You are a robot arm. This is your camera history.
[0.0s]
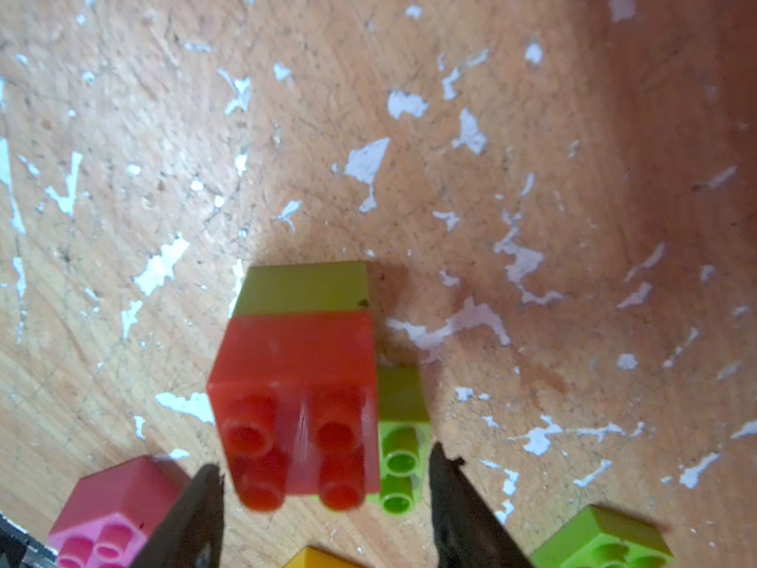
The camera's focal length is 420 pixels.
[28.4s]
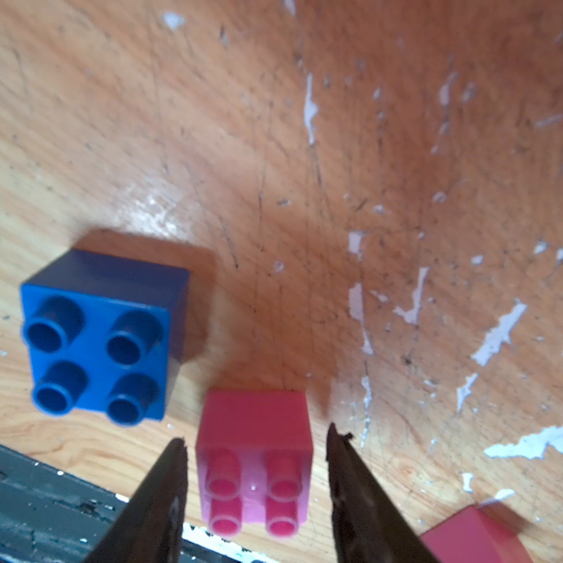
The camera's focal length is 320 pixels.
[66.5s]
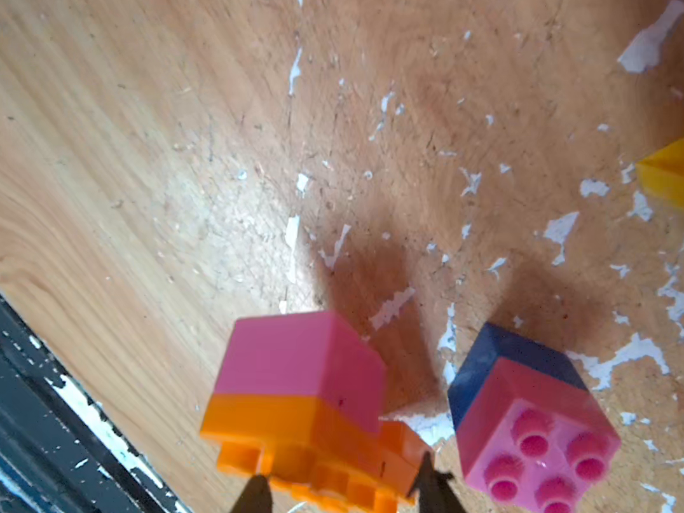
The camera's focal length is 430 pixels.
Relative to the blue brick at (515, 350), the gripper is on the left.
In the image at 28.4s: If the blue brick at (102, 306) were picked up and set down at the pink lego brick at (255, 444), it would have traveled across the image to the right.
